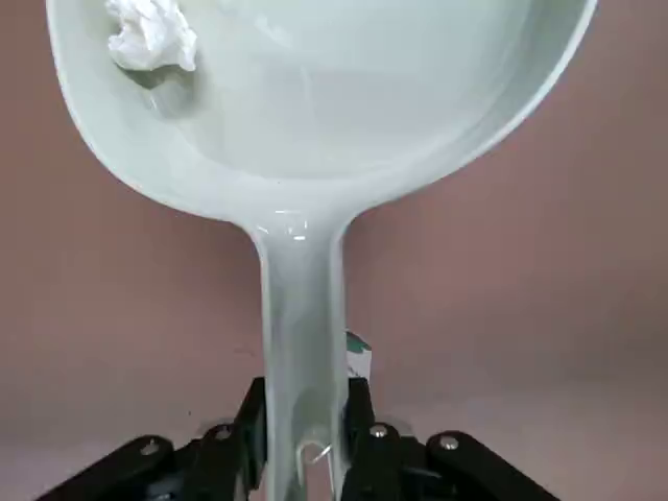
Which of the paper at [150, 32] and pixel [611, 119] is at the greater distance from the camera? Pixel [611, 119]
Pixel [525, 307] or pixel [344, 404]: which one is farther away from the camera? Pixel [525, 307]
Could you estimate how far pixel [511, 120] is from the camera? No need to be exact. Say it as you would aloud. Fourteen centimetres
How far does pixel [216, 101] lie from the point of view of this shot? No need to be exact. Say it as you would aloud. Twenty centimetres
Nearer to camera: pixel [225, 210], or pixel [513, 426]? Pixel [225, 210]
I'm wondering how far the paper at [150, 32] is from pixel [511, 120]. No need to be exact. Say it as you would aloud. Sixteen centimetres
